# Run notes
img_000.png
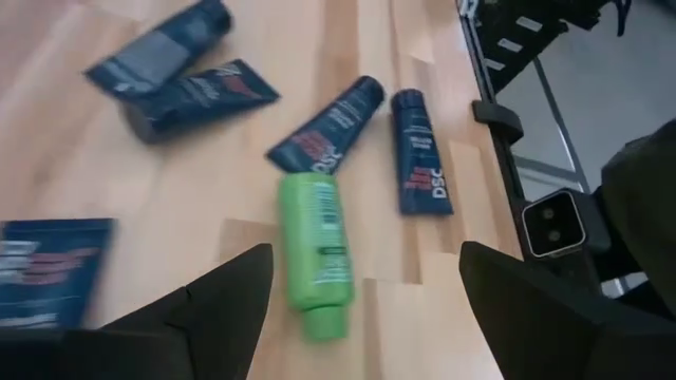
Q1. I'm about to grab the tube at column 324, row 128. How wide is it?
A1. 3.6 cm

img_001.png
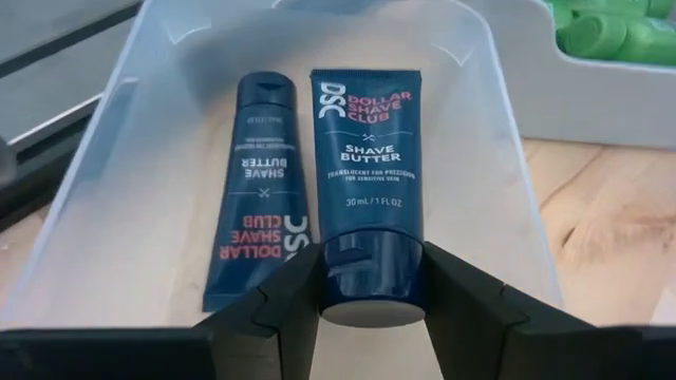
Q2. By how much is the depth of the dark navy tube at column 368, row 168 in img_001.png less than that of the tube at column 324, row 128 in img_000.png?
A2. 14.9 cm

